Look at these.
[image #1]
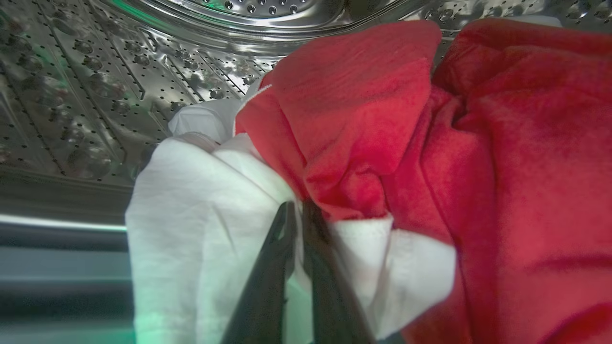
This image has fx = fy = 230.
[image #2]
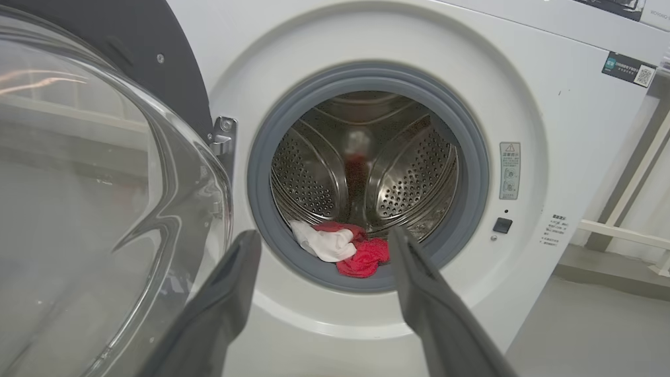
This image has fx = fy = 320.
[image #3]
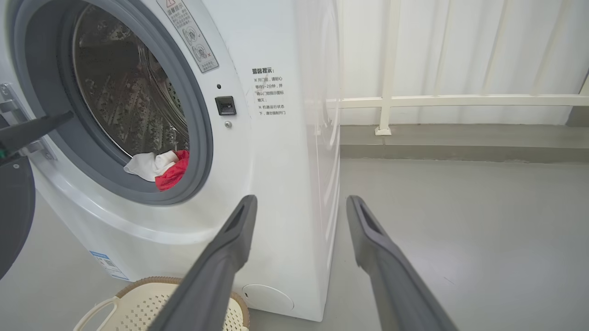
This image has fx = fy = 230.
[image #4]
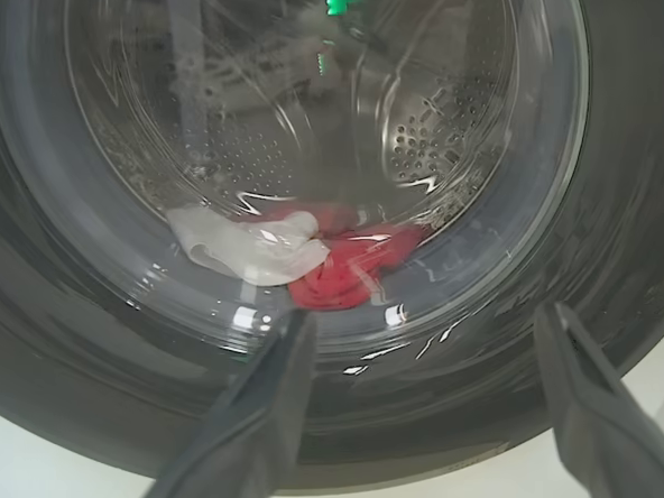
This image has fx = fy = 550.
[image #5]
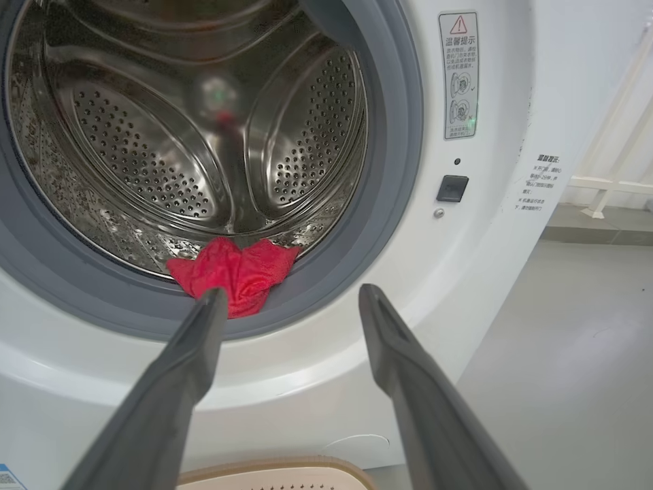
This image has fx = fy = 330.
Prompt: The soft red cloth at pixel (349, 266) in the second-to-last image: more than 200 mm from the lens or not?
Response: yes

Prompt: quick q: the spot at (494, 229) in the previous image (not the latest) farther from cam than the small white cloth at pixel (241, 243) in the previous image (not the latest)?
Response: no

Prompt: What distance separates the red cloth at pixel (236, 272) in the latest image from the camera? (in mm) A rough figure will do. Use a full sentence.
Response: From the lens, the red cloth at pixel (236, 272) in the latest image is about 327 mm away.

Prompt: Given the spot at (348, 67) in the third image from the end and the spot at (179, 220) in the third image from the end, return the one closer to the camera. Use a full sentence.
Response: Of the spot at (179, 220) in the third image from the end and the spot at (348, 67) in the third image from the end, the one nearer the lens is the spot at (179, 220) in the third image from the end.

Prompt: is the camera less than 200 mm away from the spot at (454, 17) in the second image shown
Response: no

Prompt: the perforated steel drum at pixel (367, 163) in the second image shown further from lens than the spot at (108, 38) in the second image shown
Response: yes

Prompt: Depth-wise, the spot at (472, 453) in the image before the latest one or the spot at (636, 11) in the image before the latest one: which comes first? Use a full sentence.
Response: Between the spot at (472, 453) in the image before the latest one and the spot at (636, 11) in the image before the latest one, the one more in the foreground is the spot at (636, 11) in the image before the latest one.

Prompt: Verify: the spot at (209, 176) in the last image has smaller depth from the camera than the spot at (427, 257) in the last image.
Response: no

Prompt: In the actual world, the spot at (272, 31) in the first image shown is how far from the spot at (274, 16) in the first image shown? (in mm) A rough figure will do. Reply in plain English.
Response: Straight-line distance, the spot at (272, 31) in the first image shown to the spot at (274, 16) in the first image shown: 18 mm.

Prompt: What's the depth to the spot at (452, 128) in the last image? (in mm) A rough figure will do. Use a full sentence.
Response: From where the picture was taken, the spot at (452, 128) in the last image is about 253 mm away.

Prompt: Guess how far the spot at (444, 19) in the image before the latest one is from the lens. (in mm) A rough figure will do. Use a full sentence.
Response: The camera is separated from the spot at (444, 19) in the image before the latest one by 324 mm.

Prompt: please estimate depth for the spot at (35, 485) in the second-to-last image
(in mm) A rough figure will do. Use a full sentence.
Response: In camera coordinates, the spot at (35, 485) in the second-to-last image has a depth of 424 mm.

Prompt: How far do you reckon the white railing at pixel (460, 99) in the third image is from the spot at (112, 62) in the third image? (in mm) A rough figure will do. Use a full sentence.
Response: The Euclidean distance from the white railing at pixel (460, 99) in the third image to the spot at (112, 62) in the third image measures 1296 mm.

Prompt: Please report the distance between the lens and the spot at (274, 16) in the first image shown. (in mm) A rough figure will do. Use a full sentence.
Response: The spot at (274, 16) in the first image shown is at a depth of 294 mm.

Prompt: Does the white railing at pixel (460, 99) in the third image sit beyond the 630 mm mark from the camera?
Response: yes

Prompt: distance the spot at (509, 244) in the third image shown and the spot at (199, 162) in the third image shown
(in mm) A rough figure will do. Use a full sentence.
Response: Taking depth into account, the spot at (509, 244) in the third image shown and the spot at (199, 162) in the third image shown are 809 mm apart.

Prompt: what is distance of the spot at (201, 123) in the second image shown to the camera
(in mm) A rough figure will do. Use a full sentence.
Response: The camera is separated from the spot at (201, 123) in the second image shown by 350 mm.

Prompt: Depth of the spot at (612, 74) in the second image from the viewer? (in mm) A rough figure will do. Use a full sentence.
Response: The spot at (612, 74) in the second image appears at a camera distance of 371 mm.

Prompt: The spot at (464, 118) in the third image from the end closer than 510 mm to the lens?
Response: no

